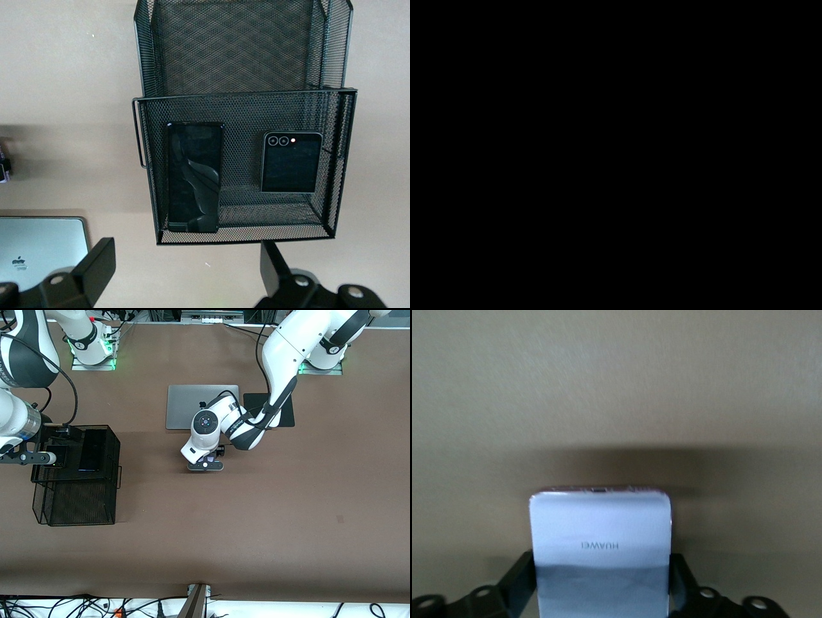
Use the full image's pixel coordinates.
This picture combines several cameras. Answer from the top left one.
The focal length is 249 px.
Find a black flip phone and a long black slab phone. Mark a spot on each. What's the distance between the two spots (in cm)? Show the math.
Black flip phone: at (290, 163), depth ≈ 31.0 cm
Long black slab phone: at (194, 177), depth ≈ 32.3 cm
Offset across the image ≈ 12.3 cm
Depth offset = 32.3 - 31.0 = 1.3 cm
Distance = sqrt(offset across the image^2 + depth offset^2) = sqrt(12.3^2 + 1.3^2) = 12.4 cm
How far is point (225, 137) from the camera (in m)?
0.331
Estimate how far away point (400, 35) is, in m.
0.392
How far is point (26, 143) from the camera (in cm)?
45.3
